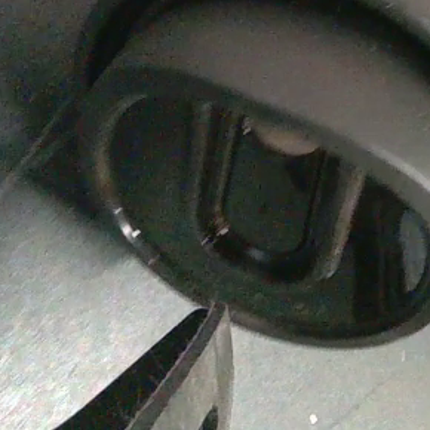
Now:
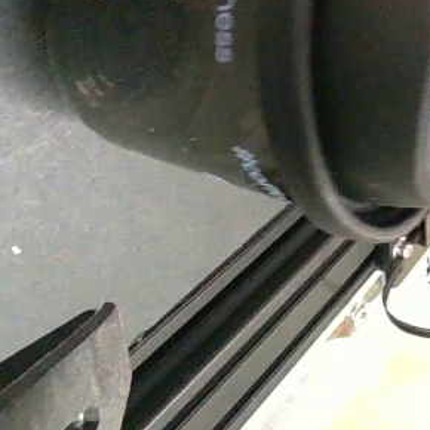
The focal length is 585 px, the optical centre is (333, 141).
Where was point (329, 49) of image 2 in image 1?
moved
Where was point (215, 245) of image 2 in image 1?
[429, 424]
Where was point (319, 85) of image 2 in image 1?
moved
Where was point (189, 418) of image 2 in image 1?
out of view
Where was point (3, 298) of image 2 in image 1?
out of view
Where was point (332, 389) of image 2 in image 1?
out of view
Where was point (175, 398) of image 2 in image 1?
out of view
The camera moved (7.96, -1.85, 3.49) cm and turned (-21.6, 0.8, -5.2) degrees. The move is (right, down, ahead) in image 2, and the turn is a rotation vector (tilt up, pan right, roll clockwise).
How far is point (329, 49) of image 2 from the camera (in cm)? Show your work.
In image 1: it moved, so can't triangulate
Estimated depth ~ 9.9 cm
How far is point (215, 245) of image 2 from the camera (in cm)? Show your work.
In image 1: (429, 424)
Lens distortion: small
Corrected for the turn = (429, 424) rotated by (21.6, -0.8, 5.2) degrees = (397, 190)
Disparity in x = 397 - 215 = 182 px
Pixels from centre = 397 - 333 = 64 px
Depth = (focal length * move right - pixels from centre * move ahead) / disparity = (585 * 7.96 - 64 * 3.49) / 182 = (4656.6 - 223.36) / 182 = 4433.24 / 182 = 24.4 cm
